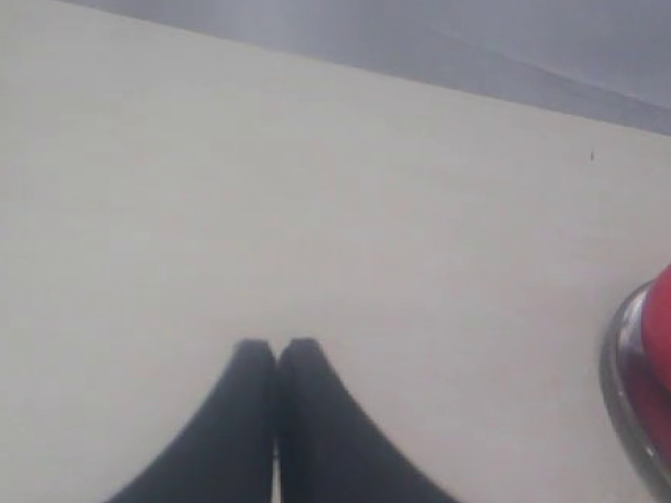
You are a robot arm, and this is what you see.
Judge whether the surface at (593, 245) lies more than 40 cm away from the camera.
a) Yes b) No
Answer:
a) Yes
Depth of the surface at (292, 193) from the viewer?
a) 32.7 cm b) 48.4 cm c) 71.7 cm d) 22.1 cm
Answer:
b) 48.4 cm
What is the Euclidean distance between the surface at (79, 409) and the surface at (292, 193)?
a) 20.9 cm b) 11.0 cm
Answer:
a) 20.9 cm
